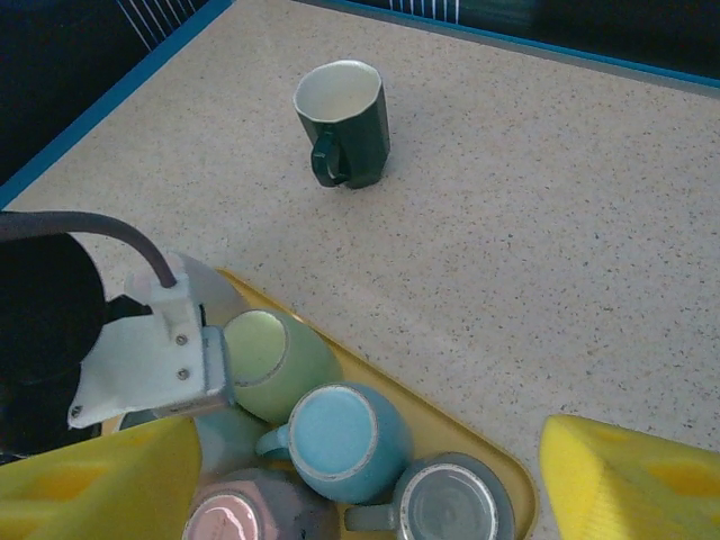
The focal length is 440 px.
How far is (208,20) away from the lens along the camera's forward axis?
0.73 m

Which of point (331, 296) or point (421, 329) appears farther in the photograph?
point (331, 296)

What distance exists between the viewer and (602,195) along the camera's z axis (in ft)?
1.41

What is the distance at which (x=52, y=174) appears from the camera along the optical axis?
1.999ft

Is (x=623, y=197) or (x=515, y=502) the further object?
(x=623, y=197)

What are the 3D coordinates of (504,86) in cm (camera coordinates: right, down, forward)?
(17.2, -22.7, 52.7)

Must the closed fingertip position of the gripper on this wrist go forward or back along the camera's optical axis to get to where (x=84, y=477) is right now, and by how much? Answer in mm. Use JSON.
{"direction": "back", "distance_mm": 24}

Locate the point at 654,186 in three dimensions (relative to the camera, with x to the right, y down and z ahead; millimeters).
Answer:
(285, -86, 425)

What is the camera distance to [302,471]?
265 mm

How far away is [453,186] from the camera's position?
1.540 feet

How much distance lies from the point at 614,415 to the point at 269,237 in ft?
1.19

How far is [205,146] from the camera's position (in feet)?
1.89

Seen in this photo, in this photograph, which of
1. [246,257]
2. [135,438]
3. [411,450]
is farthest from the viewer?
[246,257]

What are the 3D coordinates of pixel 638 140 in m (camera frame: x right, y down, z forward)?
(0.288, -0.140, 0.454)

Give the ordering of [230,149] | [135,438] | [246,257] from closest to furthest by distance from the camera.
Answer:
1. [135,438]
2. [246,257]
3. [230,149]

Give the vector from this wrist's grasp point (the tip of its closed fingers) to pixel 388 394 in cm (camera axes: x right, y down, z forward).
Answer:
(2.2, 6.7, 28.0)

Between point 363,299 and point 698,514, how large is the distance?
372 mm

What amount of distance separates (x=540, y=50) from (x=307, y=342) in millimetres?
486

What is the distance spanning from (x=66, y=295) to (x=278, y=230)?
1.092 feet

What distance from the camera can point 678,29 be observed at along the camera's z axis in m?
0.47

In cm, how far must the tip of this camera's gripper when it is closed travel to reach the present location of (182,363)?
14.4

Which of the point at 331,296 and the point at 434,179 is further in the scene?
the point at 434,179

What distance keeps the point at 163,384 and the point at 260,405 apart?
118 mm

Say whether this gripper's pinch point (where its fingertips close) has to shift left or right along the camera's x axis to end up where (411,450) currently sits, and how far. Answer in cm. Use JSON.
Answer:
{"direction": "right", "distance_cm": 3.4}

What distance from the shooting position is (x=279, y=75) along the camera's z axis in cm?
61.9

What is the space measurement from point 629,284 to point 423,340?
187mm

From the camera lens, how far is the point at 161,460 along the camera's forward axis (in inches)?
3.06
